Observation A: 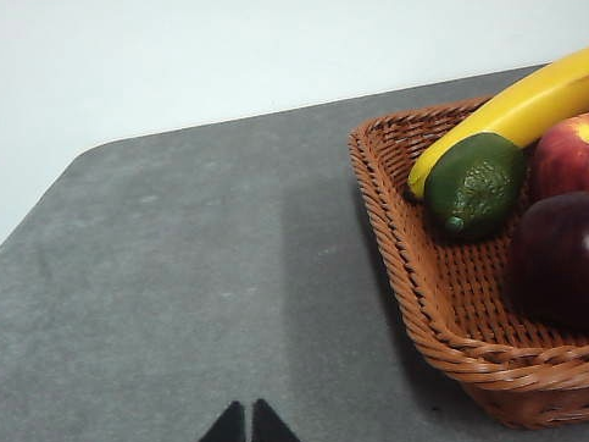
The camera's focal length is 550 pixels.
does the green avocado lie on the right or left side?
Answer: right
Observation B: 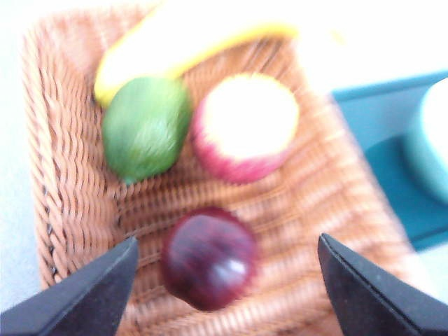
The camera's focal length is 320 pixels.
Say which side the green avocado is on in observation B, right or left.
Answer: left
